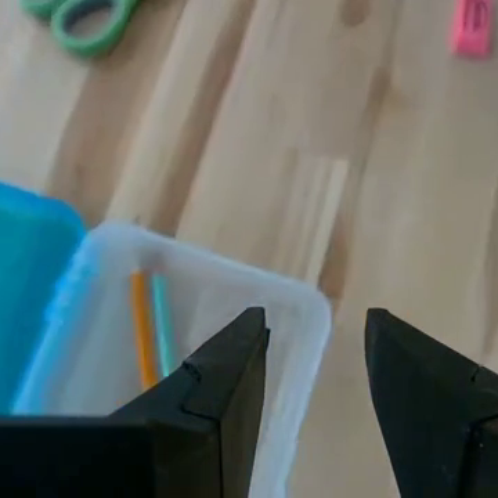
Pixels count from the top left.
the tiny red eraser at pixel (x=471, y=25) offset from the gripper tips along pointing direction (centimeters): 24.5
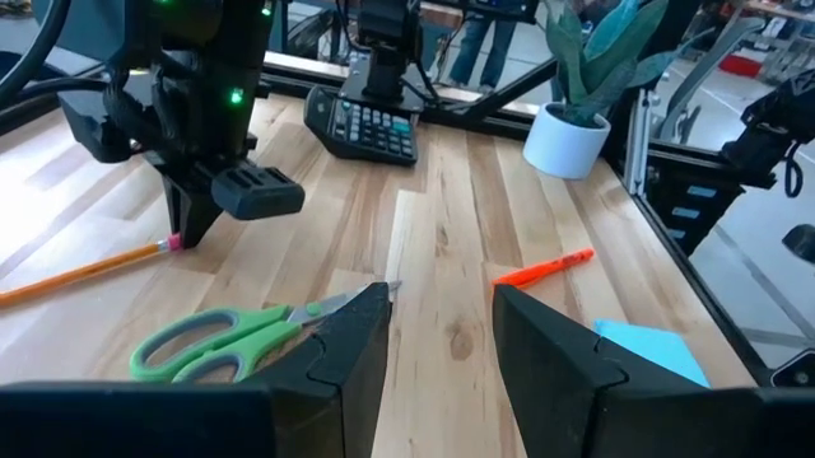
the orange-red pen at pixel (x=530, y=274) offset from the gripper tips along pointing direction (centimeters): 25.3
